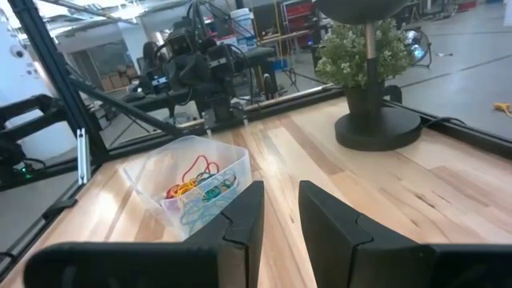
> What is the full left/right, up/down, forward/back move of the jaws toward the small potted plant? Give it in inches.
6.0 to the right, 0.7 up, 16.6 forward
